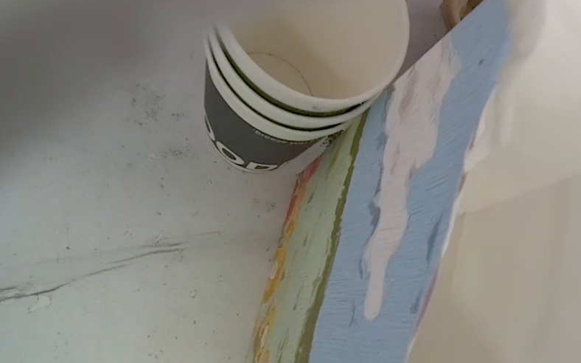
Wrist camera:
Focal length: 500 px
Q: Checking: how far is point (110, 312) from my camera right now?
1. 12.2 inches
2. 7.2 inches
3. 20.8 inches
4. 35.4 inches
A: 1
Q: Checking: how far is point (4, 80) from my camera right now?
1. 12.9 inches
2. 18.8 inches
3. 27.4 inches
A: 1
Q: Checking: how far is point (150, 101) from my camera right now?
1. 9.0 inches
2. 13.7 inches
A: 2
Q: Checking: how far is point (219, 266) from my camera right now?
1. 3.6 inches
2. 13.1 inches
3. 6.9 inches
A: 2
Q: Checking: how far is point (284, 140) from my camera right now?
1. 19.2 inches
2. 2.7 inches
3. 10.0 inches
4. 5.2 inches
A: 3
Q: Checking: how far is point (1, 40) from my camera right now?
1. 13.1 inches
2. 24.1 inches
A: 1
